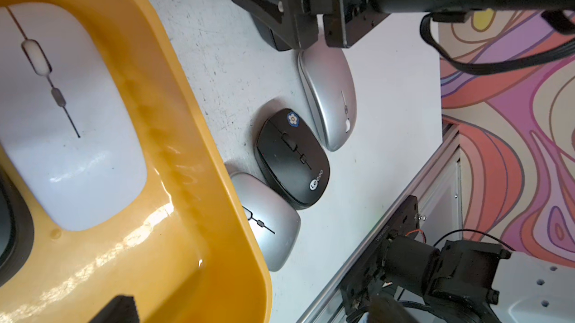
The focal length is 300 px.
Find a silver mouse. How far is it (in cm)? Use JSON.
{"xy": [326, 73], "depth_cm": 28.3}
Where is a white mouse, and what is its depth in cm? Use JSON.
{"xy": [33, 70], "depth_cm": 13.7}
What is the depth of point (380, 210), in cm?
42.1
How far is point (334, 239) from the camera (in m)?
0.357
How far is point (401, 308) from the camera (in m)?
0.086
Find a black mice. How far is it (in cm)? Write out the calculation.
Location: (289, 153)
Edges: (266, 121), (317, 199)
Size in pixels = √((317 - 266)² + (199 - 121)²) = 93 px
Real size ≈ 8.4 cm
Depth = focal length · real size / size in pixels = 300 · 8.4 / 93 = 27.1 cm
